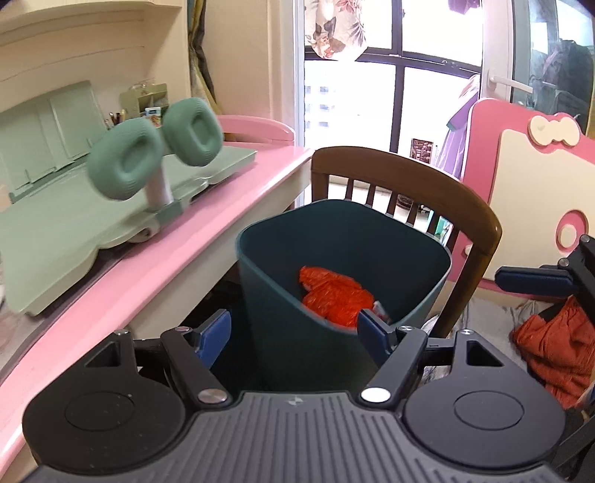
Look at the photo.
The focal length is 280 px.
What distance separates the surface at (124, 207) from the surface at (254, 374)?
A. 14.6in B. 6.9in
A.

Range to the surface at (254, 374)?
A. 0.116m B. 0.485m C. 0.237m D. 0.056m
B.

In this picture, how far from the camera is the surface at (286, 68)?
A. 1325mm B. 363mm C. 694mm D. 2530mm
C.

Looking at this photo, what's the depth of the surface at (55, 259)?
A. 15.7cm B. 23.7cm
B.

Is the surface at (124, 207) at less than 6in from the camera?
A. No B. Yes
A.

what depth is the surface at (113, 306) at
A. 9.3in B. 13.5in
A.

